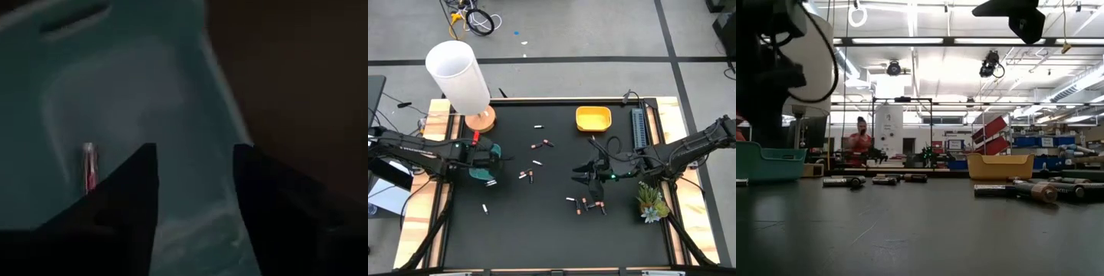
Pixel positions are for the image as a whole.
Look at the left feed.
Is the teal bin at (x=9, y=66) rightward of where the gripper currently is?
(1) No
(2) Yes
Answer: 1
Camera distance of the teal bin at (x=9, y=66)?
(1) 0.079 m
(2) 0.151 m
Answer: 2
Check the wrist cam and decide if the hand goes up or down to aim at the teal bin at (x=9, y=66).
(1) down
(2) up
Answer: 2
